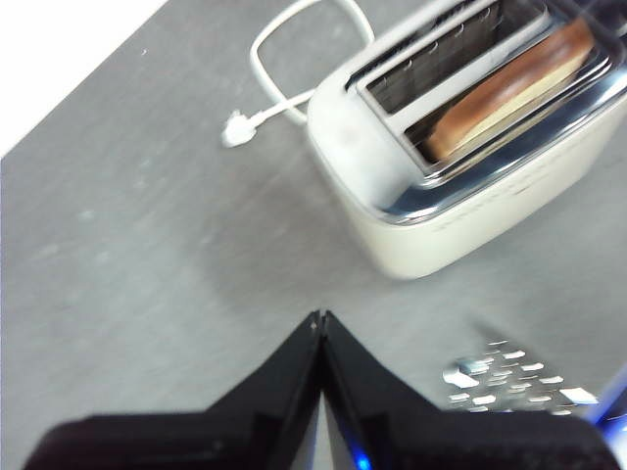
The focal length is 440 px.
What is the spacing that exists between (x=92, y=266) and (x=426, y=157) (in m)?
0.449

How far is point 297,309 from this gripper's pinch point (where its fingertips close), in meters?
0.360

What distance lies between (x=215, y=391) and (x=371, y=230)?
261 mm

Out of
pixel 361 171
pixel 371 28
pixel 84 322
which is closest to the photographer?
pixel 361 171

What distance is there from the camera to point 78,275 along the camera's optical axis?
1.864 feet

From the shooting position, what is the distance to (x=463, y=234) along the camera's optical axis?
37.8 cm

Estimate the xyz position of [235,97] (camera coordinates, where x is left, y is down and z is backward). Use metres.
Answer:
(0.115, -0.187, -0.603)

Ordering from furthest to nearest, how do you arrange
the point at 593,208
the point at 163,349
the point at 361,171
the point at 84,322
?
the point at 84,322
the point at 163,349
the point at 593,208
the point at 361,171

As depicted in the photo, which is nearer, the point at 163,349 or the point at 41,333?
the point at 163,349

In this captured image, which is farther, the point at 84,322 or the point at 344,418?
the point at 84,322

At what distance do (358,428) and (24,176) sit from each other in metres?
0.728

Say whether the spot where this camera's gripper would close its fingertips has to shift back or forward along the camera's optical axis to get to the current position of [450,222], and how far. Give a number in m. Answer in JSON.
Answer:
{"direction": "forward", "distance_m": 0.198}

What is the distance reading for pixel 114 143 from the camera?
2.056 feet

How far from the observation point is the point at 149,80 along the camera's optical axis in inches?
25.57

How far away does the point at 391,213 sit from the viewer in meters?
0.310

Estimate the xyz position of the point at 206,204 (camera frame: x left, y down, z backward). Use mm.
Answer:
(144, -39, -559)

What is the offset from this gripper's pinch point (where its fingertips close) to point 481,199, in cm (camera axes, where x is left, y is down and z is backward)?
(-11.6, -5.3, -18.8)

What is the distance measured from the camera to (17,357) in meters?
0.549

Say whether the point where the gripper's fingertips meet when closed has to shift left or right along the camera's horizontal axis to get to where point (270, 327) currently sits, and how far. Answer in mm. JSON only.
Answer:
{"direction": "left", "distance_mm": 55}

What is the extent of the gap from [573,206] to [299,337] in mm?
440

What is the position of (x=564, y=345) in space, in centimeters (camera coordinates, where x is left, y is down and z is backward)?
(-23.0, 10.3, -42.1)

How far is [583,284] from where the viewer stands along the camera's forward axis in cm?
43.4

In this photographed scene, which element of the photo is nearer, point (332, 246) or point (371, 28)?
point (332, 246)

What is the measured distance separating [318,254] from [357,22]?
323mm

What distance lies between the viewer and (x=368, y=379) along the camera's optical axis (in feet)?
0.293

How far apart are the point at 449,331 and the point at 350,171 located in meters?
0.217

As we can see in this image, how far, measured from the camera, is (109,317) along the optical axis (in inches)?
21.19
